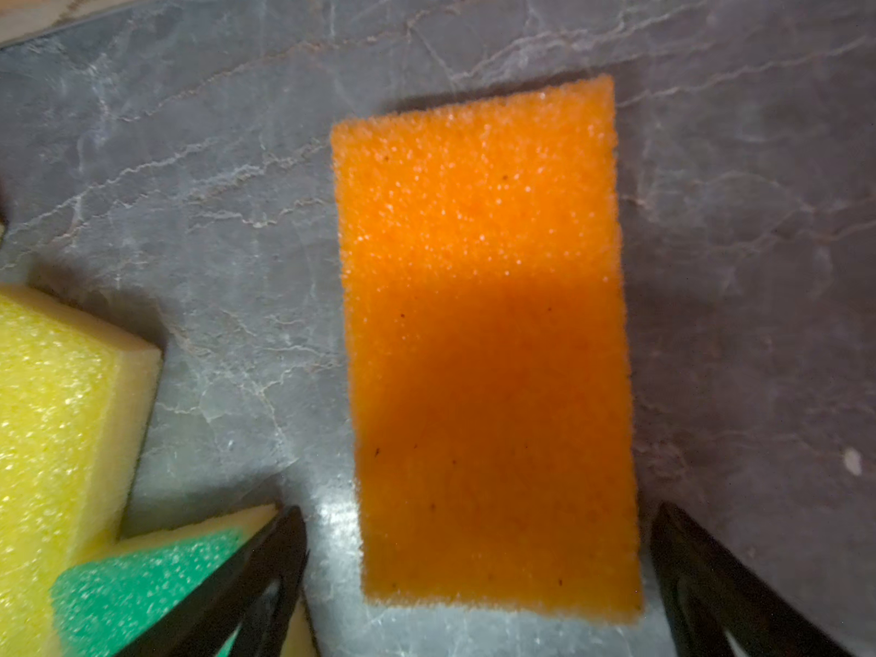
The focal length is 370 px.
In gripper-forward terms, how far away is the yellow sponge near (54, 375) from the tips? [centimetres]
3cm
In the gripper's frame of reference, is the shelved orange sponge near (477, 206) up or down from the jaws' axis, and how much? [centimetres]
7cm up
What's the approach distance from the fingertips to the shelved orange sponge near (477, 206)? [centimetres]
3cm
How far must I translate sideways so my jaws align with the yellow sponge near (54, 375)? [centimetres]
12cm to the left
